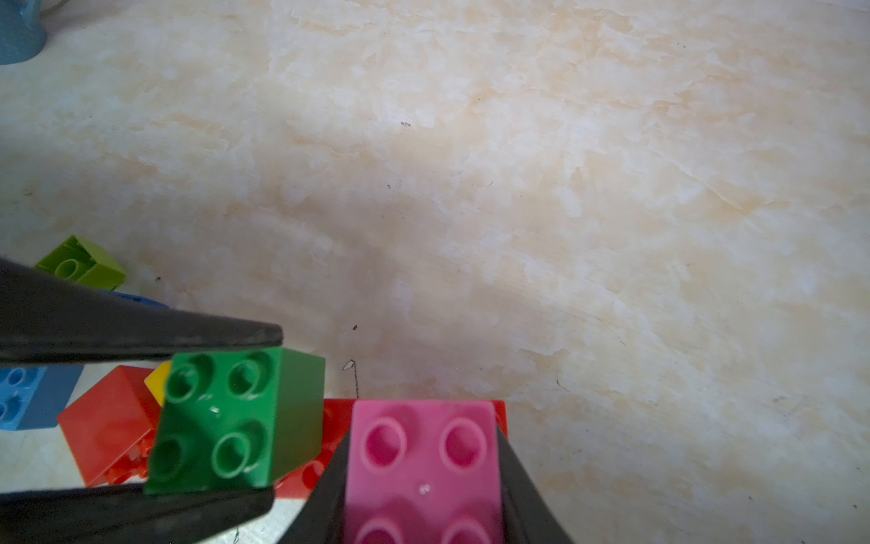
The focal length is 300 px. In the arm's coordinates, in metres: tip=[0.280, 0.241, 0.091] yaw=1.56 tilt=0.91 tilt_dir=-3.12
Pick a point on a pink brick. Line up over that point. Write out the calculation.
Pink brick: pixel (423, 462)
Where the gripper would land: (425, 435)
Offset right in the image ≈ 0.001 m
Offset up in the image ≈ -0.004 m
Image right, in the arm's axes = (cos(yaw), sin(yaw)) = (cos(1.56), sin(1.56)) = (0.011, 1.000)
Image up, in the arm's axes = (-sin(yaw), cos(yaw)) = (-1.000, 0.011)
Move = offset right · image right + offset up · image up = 0.001 · (0.011, 1.000) + (-0.004) · (-1.000, 0.011) = (0.004, 0.001) m
Target = tip + move = (0.280, 0.241) + (0.004, 0.001) = (0.284, 0.242) m
Length of the move = √(0.004² + 0.001²) = 0.004 m
Lined up before moving (within 0.02 m)? 0.004 < 0.02, so yes
